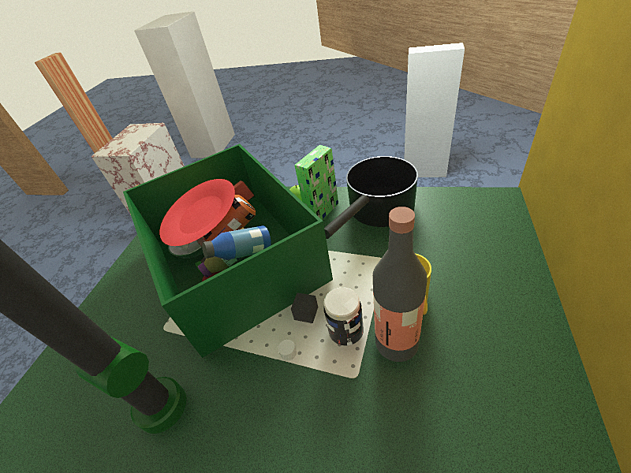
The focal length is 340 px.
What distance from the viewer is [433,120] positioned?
2157mm

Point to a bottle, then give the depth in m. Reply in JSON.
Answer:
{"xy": [237, 243], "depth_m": 0.620}

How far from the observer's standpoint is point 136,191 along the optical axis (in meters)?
0.807

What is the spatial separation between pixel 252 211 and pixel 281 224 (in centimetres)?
14.7

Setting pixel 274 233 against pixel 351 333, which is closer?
pixel 351 333

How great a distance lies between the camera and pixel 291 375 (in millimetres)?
599

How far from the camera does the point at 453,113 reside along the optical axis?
2106 mm

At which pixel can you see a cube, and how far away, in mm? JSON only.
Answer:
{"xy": [304, 307], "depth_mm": 649}

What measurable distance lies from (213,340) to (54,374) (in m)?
0.331

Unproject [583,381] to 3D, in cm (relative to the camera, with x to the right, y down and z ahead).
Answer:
(41.1, 22.3, 52.5)

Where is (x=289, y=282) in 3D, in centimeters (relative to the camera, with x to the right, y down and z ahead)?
(-5.0, 9.0, 66.5)

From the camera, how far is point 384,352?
588mm

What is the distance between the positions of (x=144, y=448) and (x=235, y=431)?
0.148 metres

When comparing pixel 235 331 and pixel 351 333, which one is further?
pixel 235 331

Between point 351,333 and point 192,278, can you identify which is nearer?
point 351,333

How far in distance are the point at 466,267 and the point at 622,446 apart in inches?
13.76

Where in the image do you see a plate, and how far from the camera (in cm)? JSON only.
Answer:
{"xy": [197, 212], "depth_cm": 75.8}

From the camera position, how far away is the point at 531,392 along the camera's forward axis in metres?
0.526

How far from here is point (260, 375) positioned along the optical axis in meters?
0.607

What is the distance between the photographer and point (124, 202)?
2.533 meters

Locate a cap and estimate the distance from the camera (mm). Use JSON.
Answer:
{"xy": [287, 350], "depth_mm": 610}
